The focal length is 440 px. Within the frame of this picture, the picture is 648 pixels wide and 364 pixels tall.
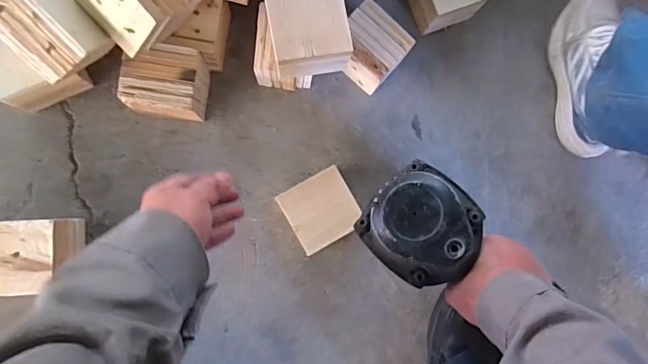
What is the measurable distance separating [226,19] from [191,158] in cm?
21.5

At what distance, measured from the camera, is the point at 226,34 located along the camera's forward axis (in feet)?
2.267

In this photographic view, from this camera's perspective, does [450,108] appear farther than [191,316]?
Yes

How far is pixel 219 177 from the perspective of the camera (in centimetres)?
46.5

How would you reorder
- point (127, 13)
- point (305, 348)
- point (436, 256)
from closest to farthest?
point (436, 256) → point (127, 13) → point (305, 348)

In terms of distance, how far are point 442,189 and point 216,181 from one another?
222mm

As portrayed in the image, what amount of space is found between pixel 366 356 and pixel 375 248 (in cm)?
28.2

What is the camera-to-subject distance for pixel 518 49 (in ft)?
2.371

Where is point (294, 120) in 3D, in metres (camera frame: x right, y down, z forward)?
(-0.045, -0.095, 0.698)

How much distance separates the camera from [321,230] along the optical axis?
0.602 meters

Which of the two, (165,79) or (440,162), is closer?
(165,79)

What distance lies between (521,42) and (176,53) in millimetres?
545

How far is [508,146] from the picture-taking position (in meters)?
0.713

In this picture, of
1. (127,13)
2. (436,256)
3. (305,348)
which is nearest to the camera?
(436,256)

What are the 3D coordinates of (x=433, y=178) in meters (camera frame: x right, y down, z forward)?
(0.103, -0.003, 0.410)

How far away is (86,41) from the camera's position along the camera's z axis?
0.551 metres

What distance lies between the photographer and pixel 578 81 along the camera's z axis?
2.214ft

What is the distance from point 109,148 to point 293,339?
395mm

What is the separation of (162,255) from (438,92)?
0.500 metres

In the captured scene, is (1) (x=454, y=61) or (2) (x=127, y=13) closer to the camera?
(2) (x=127, y=13)

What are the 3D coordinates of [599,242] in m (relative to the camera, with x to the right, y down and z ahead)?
(0.465, 0.101, 0.716)

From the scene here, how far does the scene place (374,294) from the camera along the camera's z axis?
2.240ft

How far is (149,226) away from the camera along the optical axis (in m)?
0.379
